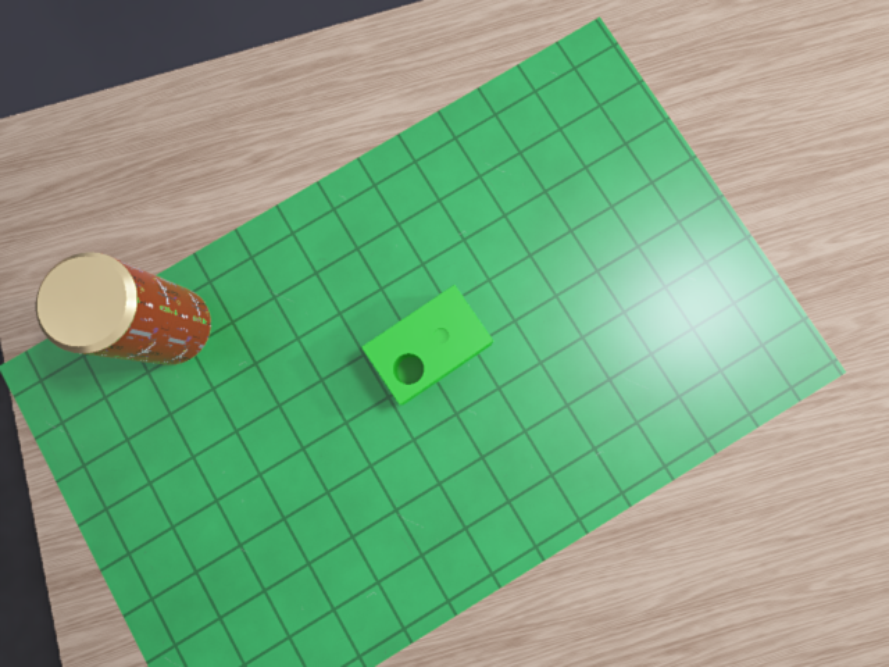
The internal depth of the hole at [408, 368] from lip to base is 1.4 in.
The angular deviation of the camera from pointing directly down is 7°.
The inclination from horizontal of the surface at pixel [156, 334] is 90°.
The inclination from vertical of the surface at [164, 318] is 0°.
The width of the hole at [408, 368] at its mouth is 1.0 in.
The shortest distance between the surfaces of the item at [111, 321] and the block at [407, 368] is 5.2 in.
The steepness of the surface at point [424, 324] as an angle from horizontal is 0°.
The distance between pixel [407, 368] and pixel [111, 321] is 8.5 in.
